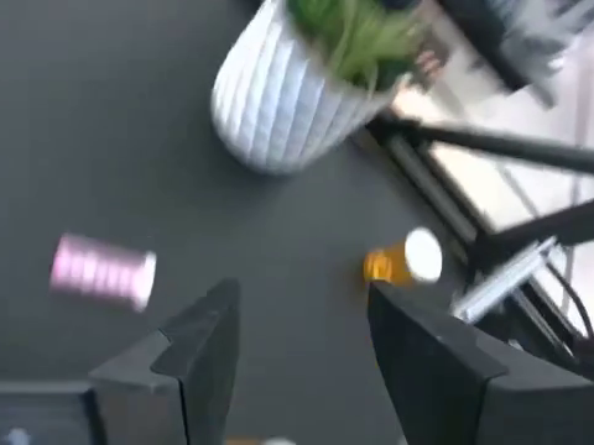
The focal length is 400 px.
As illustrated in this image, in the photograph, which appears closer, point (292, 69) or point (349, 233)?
point (292, 69)

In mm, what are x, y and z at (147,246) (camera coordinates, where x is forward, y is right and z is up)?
(299, -114, -18)

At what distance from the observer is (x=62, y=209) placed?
27.0cm

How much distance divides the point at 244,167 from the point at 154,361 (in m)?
0.33

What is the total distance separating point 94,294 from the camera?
0.870ft

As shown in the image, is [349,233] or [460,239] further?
[460,239]

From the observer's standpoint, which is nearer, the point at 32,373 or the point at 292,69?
the point at 32,373

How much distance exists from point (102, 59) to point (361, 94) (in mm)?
215

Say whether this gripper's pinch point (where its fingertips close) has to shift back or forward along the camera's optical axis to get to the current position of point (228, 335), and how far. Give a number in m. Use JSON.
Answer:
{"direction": "back", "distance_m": 0.023}

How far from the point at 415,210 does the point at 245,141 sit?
25.2 centimetres

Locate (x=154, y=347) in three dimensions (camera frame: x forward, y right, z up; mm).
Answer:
(65, -24, -21)

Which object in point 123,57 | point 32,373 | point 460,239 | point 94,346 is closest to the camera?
point 32,373

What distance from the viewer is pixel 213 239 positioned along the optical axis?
0.34 m

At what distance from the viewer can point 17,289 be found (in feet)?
0.79

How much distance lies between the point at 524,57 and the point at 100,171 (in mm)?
754

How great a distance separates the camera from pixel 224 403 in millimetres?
86

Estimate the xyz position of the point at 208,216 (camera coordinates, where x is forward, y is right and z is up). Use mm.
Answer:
(338, -76, 5)

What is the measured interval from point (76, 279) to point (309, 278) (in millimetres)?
204

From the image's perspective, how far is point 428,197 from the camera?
525mm

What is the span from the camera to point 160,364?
6.0 centimetres

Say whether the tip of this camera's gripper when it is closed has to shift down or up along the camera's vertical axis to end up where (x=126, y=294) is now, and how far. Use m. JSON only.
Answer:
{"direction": "down", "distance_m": 0.032}

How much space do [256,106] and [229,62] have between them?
0.05 metres

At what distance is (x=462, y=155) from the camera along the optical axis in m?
0.58

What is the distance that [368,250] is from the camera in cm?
44.4

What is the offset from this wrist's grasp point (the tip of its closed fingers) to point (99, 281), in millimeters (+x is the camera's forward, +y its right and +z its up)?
(155, -138, -20)

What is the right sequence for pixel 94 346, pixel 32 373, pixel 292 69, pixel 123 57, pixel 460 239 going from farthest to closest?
pixel 460 239 → pixel 123 57 → pixel 292 69 → pixel 94 346 → pixel 32 373

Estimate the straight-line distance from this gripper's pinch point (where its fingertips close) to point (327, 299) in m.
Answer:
0.29
